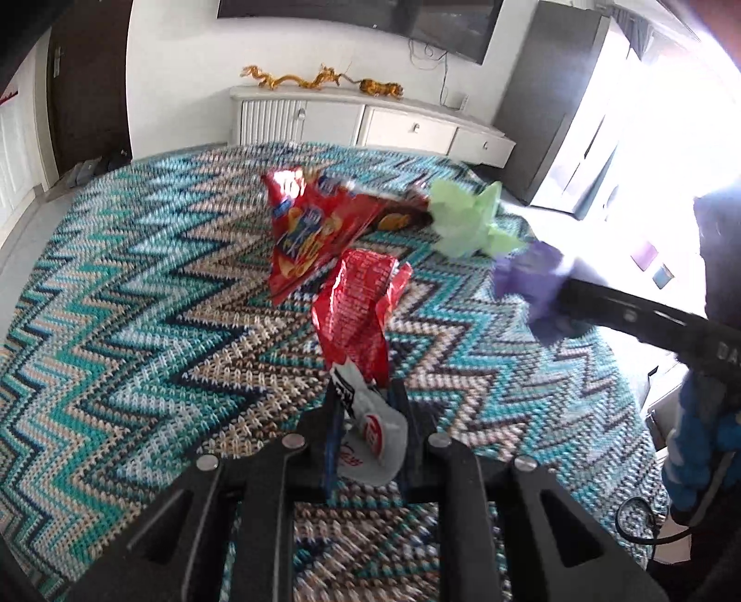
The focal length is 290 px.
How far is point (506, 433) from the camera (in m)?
0.147
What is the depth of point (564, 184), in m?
1.633
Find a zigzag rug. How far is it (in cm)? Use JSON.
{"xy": [150, 350], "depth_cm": 13.1}
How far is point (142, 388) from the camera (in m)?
0.116
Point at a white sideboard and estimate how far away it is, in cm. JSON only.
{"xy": [335, 116], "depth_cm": 111.2}
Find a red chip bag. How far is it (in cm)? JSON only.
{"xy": [356, 302], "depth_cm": 13.1}
